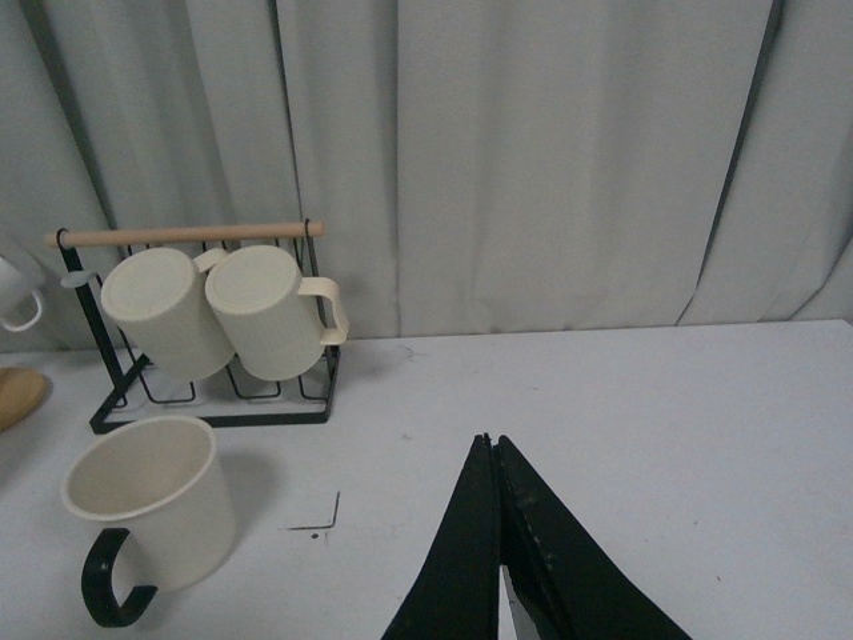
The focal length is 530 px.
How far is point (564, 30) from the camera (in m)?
0.439
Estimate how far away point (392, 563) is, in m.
0.378
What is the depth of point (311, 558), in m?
0.383
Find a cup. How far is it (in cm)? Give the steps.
Location: (149, 483)
Endpoints: (126, 425), (167, 591)
Apparent size = sqrt((167 - 126)**2 + (591 - 425)**2) = 171 px
Actual size ~ 11.7 cm
Depth = focal length * actual size / apparent size = 530 * 11.7 / 171 = 36.3 cm
